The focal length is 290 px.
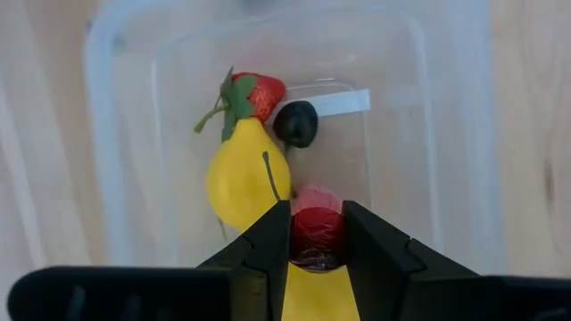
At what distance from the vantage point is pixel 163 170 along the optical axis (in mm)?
182

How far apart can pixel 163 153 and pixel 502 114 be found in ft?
0.637

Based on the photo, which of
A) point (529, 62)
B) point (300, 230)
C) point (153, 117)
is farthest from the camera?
point (153, 117)

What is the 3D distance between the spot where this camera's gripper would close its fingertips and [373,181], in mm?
68

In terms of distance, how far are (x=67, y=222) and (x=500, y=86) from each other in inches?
10.82

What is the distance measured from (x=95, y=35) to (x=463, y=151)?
0.230m

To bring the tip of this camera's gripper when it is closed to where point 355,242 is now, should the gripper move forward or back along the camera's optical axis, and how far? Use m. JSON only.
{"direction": "back", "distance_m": 0.026}

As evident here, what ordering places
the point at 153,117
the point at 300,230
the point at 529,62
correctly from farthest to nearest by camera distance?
the point at 153,117
the point at 529,62
the point at 300,230

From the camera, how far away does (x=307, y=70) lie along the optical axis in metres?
0.168

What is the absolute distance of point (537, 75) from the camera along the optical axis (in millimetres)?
147

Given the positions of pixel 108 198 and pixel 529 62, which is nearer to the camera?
pixel 529 62

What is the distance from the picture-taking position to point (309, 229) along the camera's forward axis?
0.297 ft

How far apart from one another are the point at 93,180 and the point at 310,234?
167mm

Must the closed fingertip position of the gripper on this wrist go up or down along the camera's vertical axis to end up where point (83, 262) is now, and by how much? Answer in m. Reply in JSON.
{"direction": "down", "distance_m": 0.048}

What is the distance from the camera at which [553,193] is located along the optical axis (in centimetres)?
14.8

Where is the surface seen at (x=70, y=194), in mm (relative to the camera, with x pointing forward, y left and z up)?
(190, 145, -21)

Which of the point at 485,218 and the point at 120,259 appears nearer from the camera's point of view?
the point at 485,218

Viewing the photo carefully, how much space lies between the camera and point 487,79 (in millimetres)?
151

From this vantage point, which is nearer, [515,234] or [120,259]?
[515,234]

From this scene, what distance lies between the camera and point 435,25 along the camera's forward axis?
15.7cm

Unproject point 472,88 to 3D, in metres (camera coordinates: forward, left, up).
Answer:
(0.152, -0.098, 0.040)

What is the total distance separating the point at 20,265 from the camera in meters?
0.197

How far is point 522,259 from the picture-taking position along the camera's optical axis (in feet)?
0.499

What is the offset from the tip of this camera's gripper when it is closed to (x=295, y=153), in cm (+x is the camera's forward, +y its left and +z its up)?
(6.0, 0.6, 2.5)

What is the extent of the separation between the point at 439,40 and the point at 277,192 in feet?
0.396

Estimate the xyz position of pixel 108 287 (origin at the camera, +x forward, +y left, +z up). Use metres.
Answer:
(0.034, 0.022, -0.015)

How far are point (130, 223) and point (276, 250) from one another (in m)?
0.155
